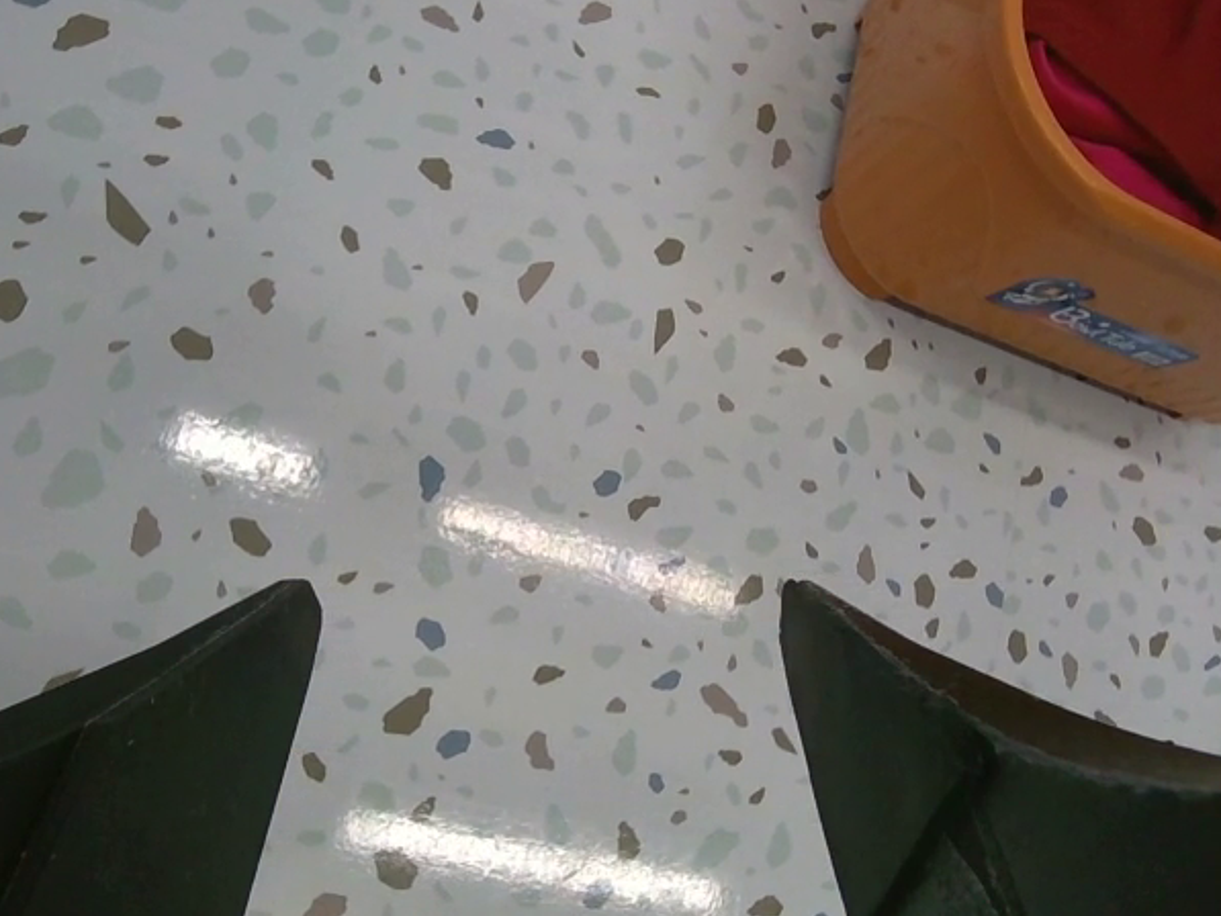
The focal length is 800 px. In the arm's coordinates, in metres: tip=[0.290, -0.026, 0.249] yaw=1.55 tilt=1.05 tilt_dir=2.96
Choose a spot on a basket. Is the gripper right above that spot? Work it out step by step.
Basket: at (945, 193)
Where the gripper would land: (428, 607)
Error right in the image ~ 0.218 m
Error up in the image ~ 0.188 m
Image right, in the arm's axes = (cos(yaw), sin(yaw)) = (cos(1.55), sin(1.55)) = (0.021, 1.000)
Image up, in the arm's axes = (-sin(yaw), cos(yaw)) = (-1.000, 0.021)
Move = error right * image right + error up * image up = 0.218 * (0.021, 1.000) + 0.188 * (-1.000, 0.021) = (-0.183, 0.222) m
Goal = tip + move = (0.290, -0.026) + (-0.183, 0.222) = (0.107, 0.196) m
Length of the move = sqrt((-0.183)**2 + 0.222**2) = 0.288 m
Lined up (within 0.02 m)? 0.288 >= 0.02, so no
